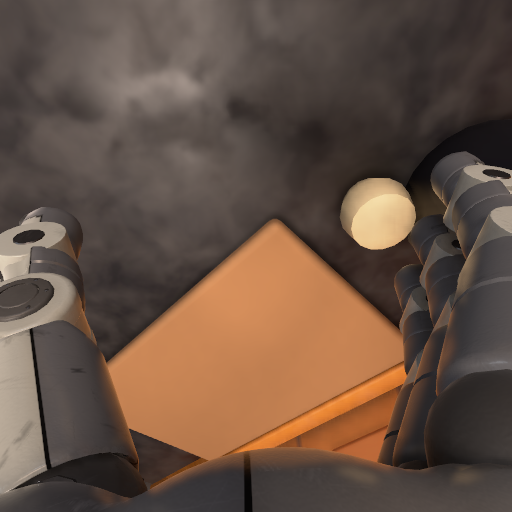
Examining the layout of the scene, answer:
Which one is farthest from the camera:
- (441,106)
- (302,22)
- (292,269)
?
(292,269)

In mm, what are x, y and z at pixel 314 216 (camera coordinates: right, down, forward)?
(51, -34, 280)

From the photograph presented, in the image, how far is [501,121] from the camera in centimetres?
22.6

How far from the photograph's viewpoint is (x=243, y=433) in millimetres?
451

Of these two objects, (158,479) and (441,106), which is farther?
(158,479)

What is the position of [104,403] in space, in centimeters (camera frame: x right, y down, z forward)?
(-3.5, 3.4, 7.5)

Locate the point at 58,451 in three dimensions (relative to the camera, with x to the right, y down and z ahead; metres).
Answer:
(-0.037, 0.036, 0.060)

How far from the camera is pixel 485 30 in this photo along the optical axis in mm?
206

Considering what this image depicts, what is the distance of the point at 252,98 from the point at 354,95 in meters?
0.071

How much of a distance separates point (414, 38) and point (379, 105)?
0.042 meters

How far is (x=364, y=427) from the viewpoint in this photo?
39.2 cm

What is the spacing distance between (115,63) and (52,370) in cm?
21.0

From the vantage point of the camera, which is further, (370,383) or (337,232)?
(370,383)

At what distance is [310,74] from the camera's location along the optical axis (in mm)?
218

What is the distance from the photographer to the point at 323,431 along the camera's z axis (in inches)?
16.89

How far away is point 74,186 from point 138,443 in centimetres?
41.9

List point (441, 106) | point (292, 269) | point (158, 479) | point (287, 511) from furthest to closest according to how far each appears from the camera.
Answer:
point (158, 479) > point (292, 269) > point (441, 106) > point (287, 511)

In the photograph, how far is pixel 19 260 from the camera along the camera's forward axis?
0.116 meters

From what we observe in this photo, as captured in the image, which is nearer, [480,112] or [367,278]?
[480,112]

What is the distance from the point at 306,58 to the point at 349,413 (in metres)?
0.400

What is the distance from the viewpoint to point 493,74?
8.69 inches

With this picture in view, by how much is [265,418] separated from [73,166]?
0.371 meters

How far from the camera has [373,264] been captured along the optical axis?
31.1 centimetres
